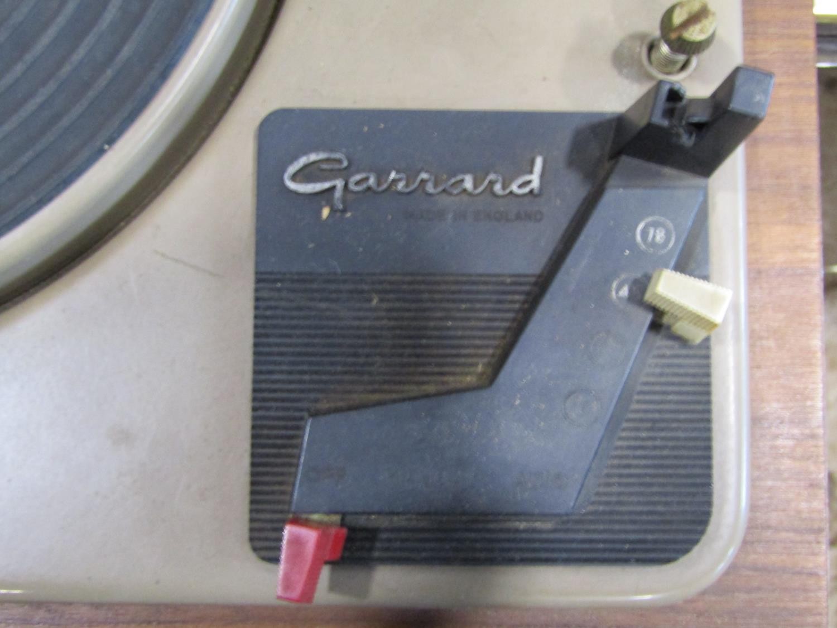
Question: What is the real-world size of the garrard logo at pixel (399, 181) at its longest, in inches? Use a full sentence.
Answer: The estimate for the length of the garrard logo at pixel (399, 181) is 2 inches.

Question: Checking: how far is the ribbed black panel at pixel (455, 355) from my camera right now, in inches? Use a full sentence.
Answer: The photo places the ribbed black panel at pixel (455, 355) at a depth of 9 inches.

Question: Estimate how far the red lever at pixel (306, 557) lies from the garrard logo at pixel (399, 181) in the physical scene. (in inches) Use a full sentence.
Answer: The distance from the garrard logo at pixel (399, 181) to the red lever at pixel (306, 557) is 3 inches.

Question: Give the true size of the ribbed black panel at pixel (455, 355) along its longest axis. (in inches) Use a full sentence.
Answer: Judging from the image, the ribbed black panel at pixel (455, 355) is about 4 inches long.

